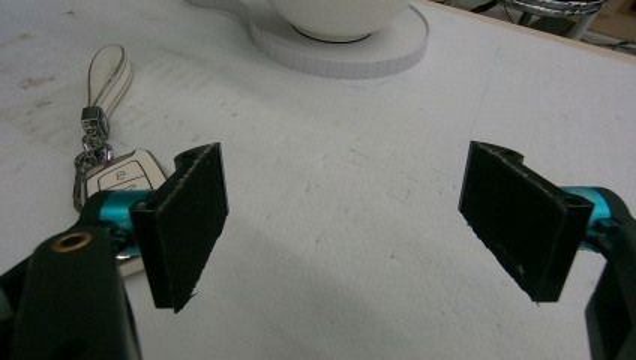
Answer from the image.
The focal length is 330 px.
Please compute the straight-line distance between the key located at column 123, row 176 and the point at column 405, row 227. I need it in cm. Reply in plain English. Between the key located at column 123, row 176 and the point at column 405, row 227, the distance is 14.5 centimetres.
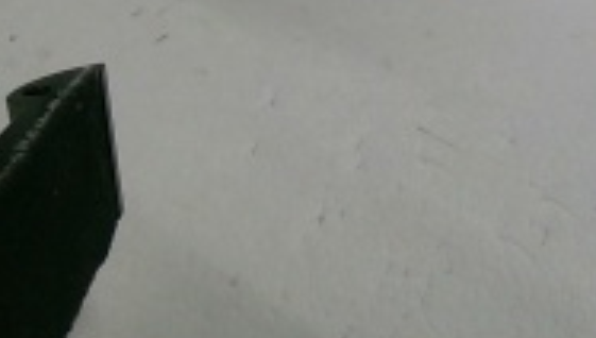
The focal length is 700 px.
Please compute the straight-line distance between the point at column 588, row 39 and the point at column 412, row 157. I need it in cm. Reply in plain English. Between the point at column 588, row 39 and the point at column 412, row 157, the distance is 8.5 centimetres.
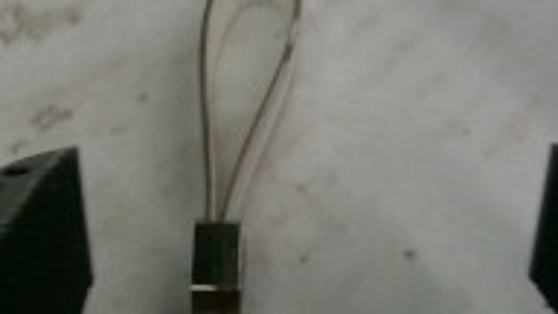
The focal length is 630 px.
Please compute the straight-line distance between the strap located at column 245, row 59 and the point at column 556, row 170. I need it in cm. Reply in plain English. Between the strap located at column 245, row 59 and the point at column 556, row 170, the distance is 7.8 centimetres.
